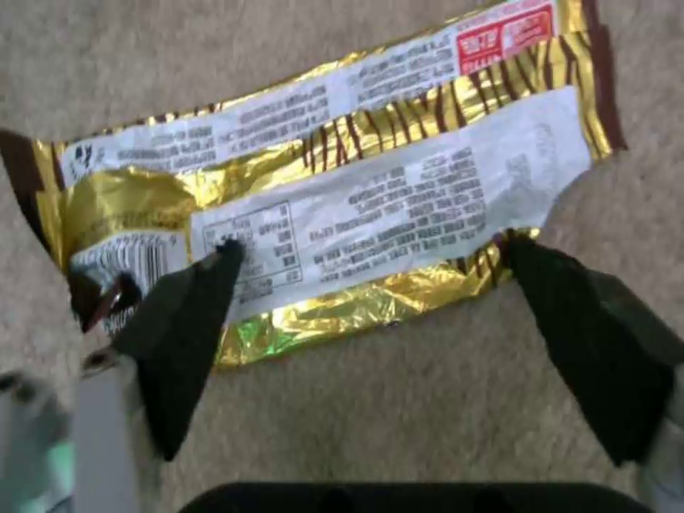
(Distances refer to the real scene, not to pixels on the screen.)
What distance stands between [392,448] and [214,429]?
62mm

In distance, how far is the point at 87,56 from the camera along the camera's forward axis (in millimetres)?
138

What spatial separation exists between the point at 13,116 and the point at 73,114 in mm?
25

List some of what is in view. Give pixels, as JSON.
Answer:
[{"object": "snack wrapper", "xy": [343, 207]}]

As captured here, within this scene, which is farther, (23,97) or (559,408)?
(23,97)

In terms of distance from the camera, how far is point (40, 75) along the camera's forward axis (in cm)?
13.6

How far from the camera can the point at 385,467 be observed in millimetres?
111

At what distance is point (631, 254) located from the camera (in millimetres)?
111

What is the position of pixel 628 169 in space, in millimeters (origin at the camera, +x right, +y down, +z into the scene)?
(96, -22, 116)

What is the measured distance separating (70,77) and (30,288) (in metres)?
0.064

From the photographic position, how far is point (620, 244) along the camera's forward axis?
0.113m

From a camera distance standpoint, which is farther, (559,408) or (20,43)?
(20,43)

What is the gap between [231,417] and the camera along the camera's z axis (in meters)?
0.120

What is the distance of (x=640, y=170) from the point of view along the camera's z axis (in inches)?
4.51

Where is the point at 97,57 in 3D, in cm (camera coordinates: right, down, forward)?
(-9.9, -6.1, 13.8)

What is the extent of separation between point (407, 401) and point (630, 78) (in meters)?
0.114

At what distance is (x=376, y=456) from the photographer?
0.370ft
